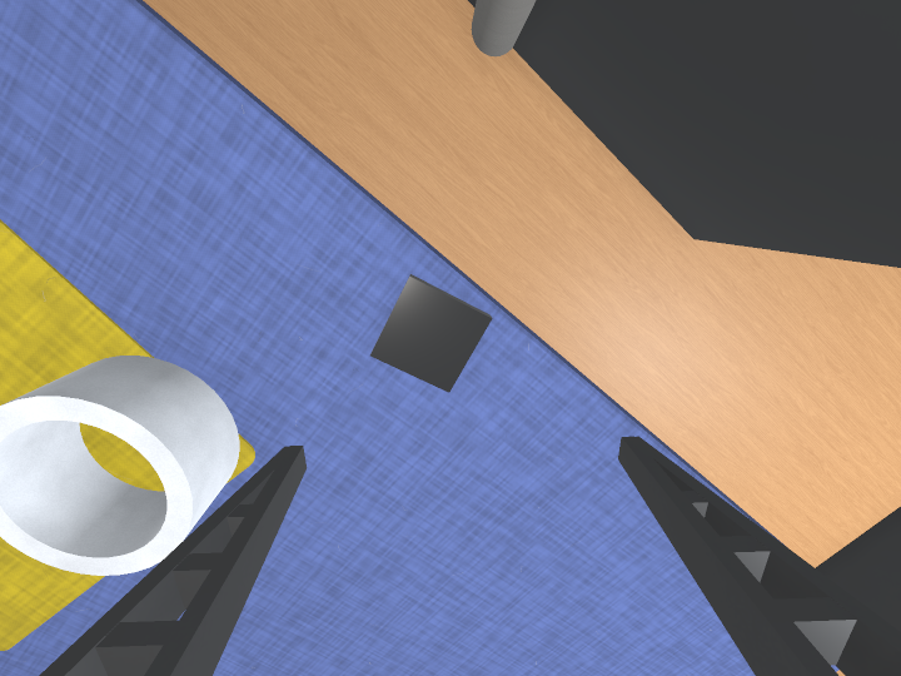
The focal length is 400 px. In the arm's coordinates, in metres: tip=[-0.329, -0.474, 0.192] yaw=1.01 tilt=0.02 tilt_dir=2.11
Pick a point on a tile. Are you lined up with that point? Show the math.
Tile: pixel (431, 334)
Going straight down, the gripper lands at: (448, 323)
Gap right in the image ≈ -0.009 m
Gap up in the image ≈ -0.006 m
Image right, in the arm's axes = (cos(yaw), sin(yaw)) = (cos(1.01), sin(1.01)) = (0.532, 0.847)
Image up, in the arm's axes = (-sin(yaw), cos(yaw)) = (-0.847, 0.532)
Move = gap right × image right + gap up × image up = -0.009 × (0.532, 0.847) + (-0.006) × (-0.847, 0.532) = (0.000, -0.011) m
New position = tip + move = (-0.329, -0.474) + (0.000, -0.011) = (-0.329, -0.485) m
Length of the move = √(0.000² + (-0.011)²) = 0.011 m
Lined up (within 0.02 m)? 0.011 < 0.02, so yes
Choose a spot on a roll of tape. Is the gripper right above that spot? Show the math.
Roll of tape: pixel (91, 502)
Going straight down, the gripper lands at: (448, 323)
Gap right in the image ≈ -0.197 m
Gap up in the image ≈ -0.093 m
Image right, in the arm's axes = (cos(yaw), sin(yaw)) = (cos(1.01), sin(1.01)) = (0.532, 0.847)
Image up, in the arm's axes = (-sin(yaw), cos(yaw)) = (-0.847, 0.532)
Move = gap right × image right + gap up × image up = -0.197 × (0.532, 0.847) + (-0.093) × (-0.847, 0.532) = (-0.026, -0.216) m
New position = tip + move = (-0.329, -0.474) + (-0.026, -0.216) = (-0.355, -0.690) m
Length of the move = √((-0.026)² + (-0.216)²) = 0.218 m
Lined up (within 0.02 m)? 0.218 ≥ 0.02, so no
